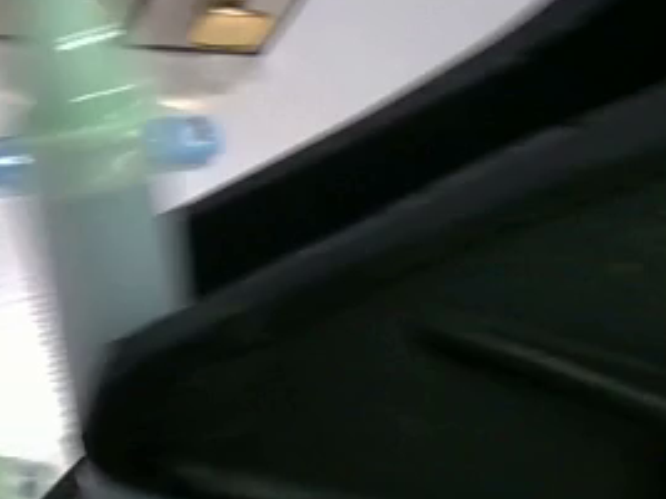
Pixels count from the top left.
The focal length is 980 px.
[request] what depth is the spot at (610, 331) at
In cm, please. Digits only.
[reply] 10.1
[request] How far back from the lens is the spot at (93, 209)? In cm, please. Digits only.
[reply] 9.5
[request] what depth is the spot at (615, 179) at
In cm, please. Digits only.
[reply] 9.5
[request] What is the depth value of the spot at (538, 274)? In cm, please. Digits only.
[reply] 9.7
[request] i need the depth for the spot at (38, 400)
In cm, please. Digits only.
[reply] 37.2
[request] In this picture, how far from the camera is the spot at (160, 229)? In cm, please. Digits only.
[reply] 9.9
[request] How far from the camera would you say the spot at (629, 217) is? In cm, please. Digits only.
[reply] 9.8
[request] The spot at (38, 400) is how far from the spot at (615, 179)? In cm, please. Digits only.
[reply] 31.8
